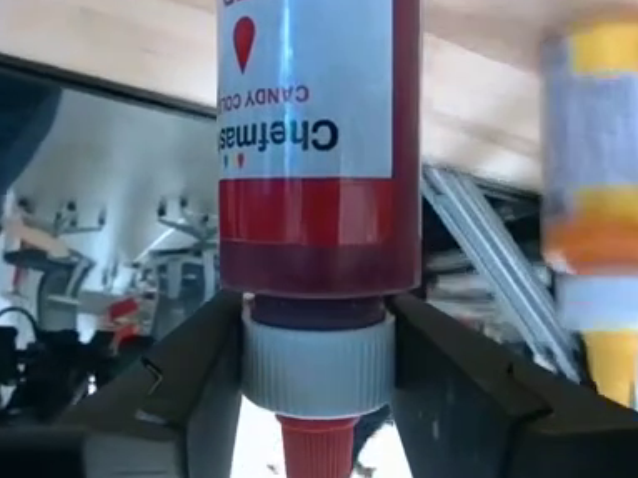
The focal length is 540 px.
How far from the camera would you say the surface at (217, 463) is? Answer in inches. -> Somewhere near 2.9 in.
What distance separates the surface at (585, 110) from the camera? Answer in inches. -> That's 6.8 in.
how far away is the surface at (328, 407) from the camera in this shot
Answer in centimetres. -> I'd estimate 8.7 cm.
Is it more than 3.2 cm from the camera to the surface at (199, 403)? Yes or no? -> Yes
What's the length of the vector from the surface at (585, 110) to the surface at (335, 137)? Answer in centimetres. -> Estimated: 12.1 cm.
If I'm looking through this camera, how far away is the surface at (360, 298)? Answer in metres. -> 0.089 m from the camera.
